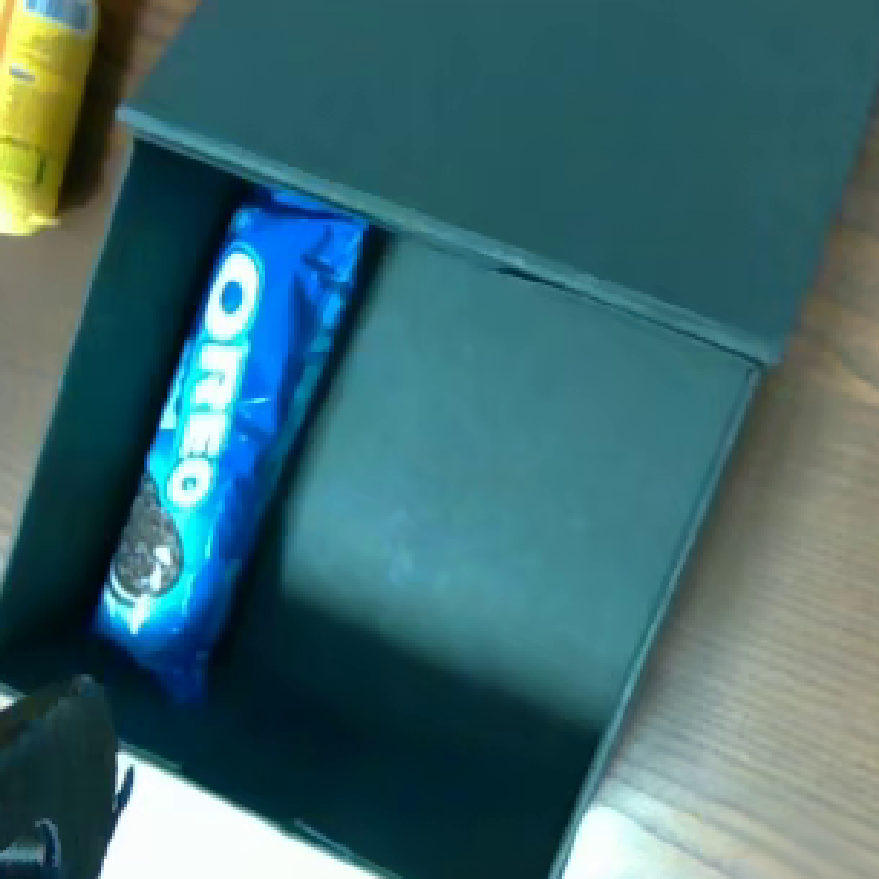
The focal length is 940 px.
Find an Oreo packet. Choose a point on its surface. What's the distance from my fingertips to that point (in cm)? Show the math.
Where the fingertips would meet: at (554, 748), depth ≈ 9.5 cm
Oreo packet: at (255, 355), depth ≈ 31.2 cm
Forward = object depth - fingertip depth = 31.2 - 9.5 = 21.7 cm
Right of the fingertips ≈ -10.0 cm
Down from the fingertips ≈ -5.1 cm
Distance = √(forward² + right² + down²) = √(21.7² + (-10.0)² + (-5.1)²) = 24.4 cm
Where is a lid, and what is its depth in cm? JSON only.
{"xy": [554, 73], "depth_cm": 27.4}
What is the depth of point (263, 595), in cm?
35.6
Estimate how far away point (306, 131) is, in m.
0.267
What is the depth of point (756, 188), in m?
0.258
